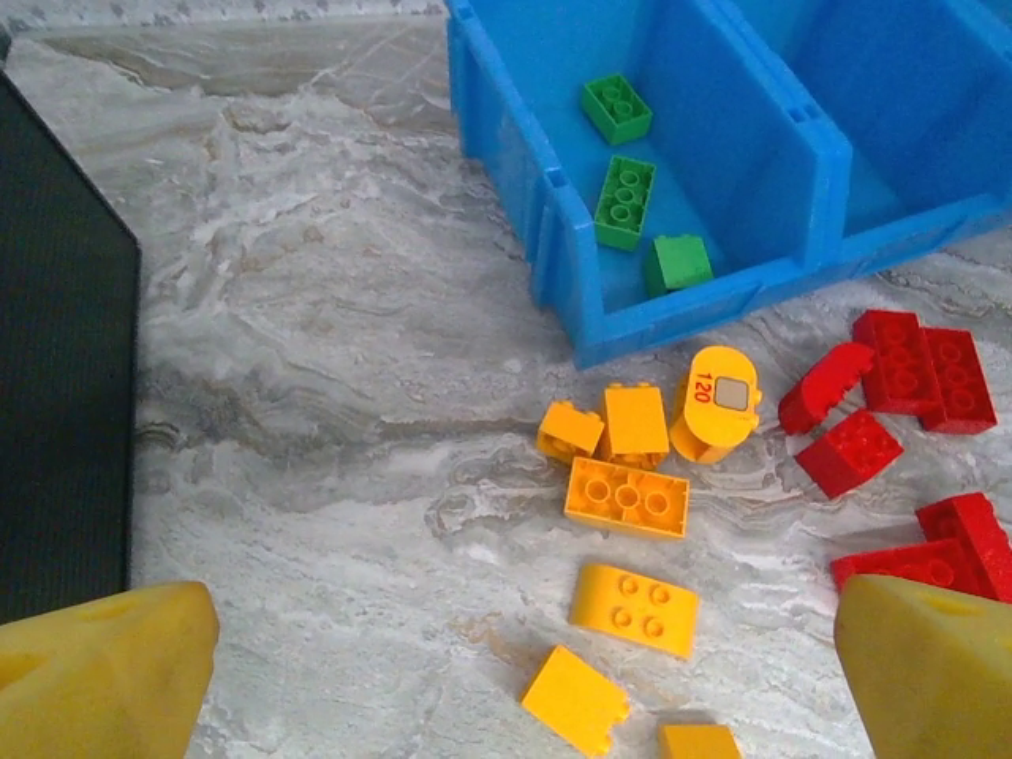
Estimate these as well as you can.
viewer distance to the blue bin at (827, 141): 32.5 centimetres
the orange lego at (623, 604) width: 3.1 centimetres
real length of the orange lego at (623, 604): 6.1 centimetres
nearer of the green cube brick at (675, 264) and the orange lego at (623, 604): the orange lego
